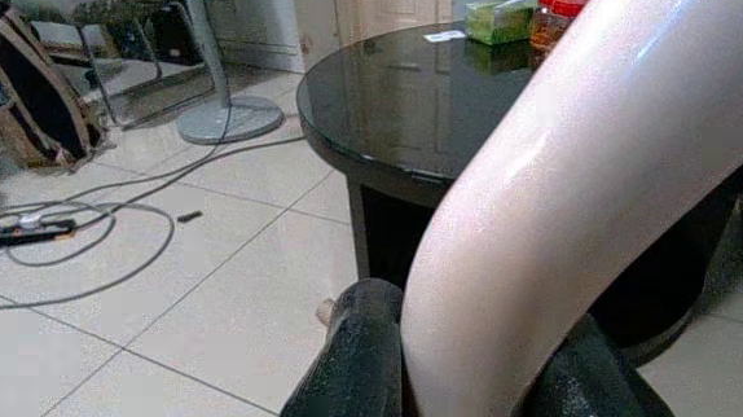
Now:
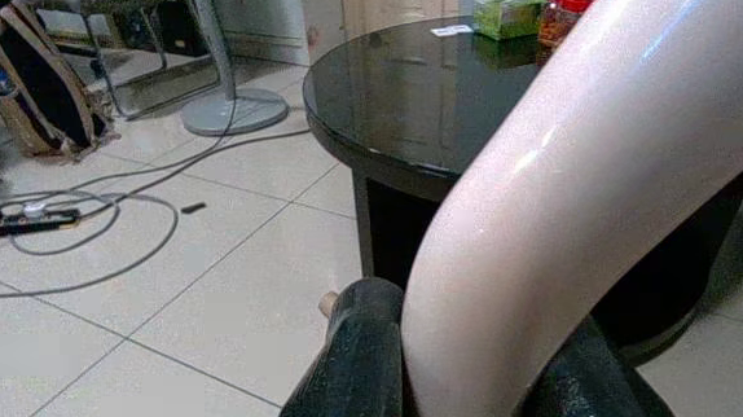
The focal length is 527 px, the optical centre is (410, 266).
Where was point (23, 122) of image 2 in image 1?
[18, 133]
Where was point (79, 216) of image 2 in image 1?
[75, 227]
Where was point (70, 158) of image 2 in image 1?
[66, 169]
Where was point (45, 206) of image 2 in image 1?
[41, 217]
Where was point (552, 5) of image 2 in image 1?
[543, 10]
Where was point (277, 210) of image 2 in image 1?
[273, 217]
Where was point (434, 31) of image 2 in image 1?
[427, 37]
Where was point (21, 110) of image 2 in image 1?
[16, 121]
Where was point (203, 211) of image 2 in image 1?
[199, 220]
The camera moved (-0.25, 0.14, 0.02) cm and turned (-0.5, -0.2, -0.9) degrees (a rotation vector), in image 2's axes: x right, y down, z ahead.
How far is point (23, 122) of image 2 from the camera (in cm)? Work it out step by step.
In image 1: (18, 133)
Lens distortion: small
Without the rotation = (18, 133) rotated by (0.5, 0.2, 0.9) degrees = (22, 122)
Shift in x = 22 - 23 = -1 px, too small to triangulate
Depth by eye: about 145.3 cm
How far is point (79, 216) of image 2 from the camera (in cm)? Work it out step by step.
In image 1: (75, 227)
Lens distortion: small
Without the rotation = (75, 227) rotated by (0.5, 0.2, 0.9) degrees = (78, 217)
Shift in x = 78 - 79 = -1 px, too small to triangulate
Depth by eye: about 128.9 cm
